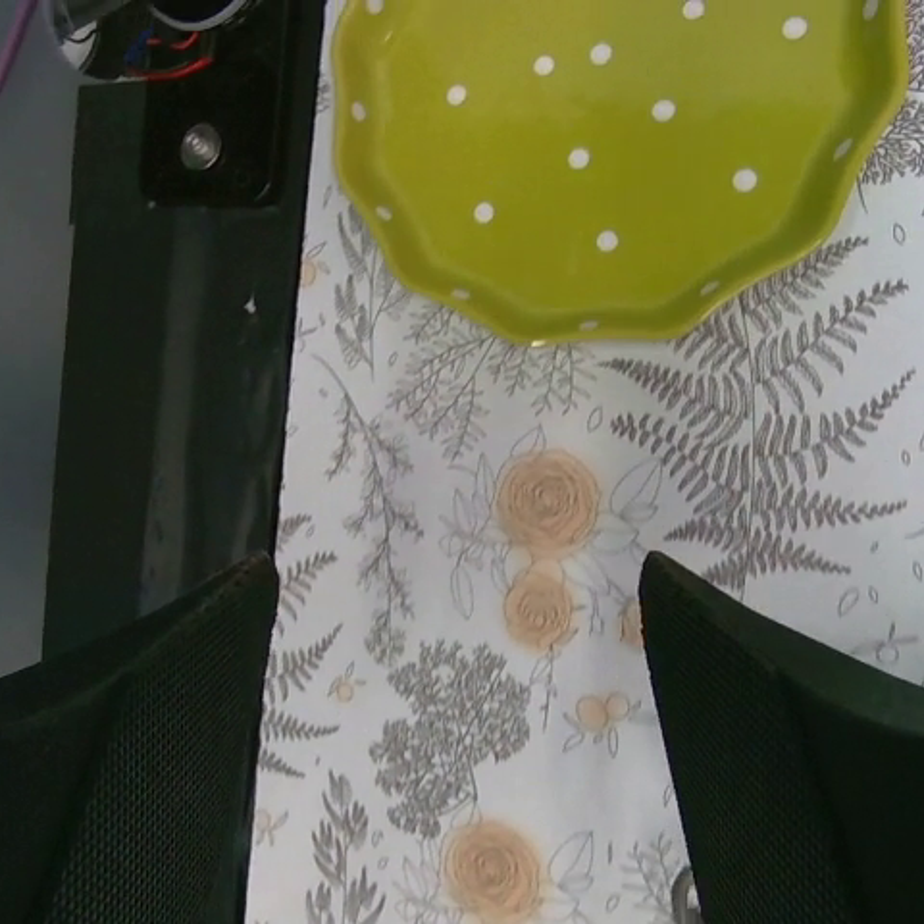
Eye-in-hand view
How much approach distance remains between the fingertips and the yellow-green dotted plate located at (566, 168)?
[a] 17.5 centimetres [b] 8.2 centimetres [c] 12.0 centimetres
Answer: a
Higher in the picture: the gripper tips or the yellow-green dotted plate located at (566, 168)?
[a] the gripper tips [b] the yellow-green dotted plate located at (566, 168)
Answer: b
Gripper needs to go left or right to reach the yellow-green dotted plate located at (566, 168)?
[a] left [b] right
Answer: b
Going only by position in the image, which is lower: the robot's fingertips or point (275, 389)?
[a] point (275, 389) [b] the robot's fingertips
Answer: b
